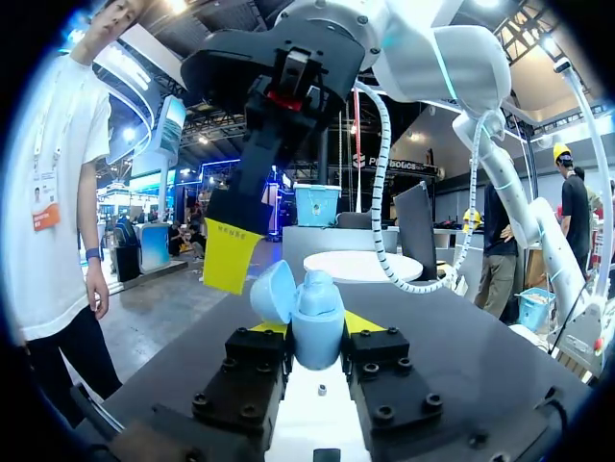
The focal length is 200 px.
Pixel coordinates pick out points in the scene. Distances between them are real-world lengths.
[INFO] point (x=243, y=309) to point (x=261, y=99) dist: 0.4 m.
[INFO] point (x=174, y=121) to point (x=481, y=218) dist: 4.6 m.
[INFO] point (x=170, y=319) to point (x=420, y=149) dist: 6.1 m.
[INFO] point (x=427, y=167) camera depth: 4.3 m.
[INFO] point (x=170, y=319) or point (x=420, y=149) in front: Point (x=170, y=319).
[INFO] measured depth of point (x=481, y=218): 1.8 m.
